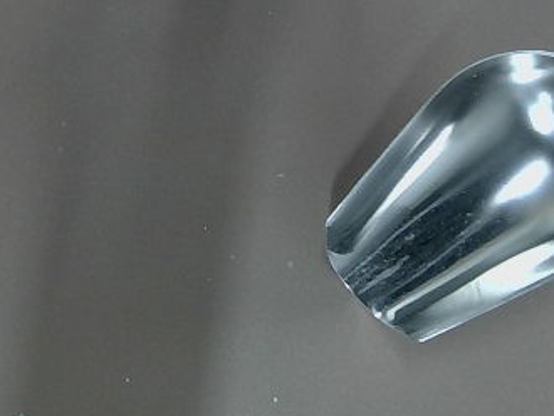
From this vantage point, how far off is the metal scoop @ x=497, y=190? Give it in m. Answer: ~0.338 m
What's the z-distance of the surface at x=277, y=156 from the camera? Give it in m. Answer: ~0.368 m
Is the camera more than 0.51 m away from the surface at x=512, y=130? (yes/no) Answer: No
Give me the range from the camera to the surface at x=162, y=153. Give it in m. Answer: ~0.371 m
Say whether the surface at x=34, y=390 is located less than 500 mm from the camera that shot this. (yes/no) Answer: Yes
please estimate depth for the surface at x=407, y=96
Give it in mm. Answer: ~362 mm
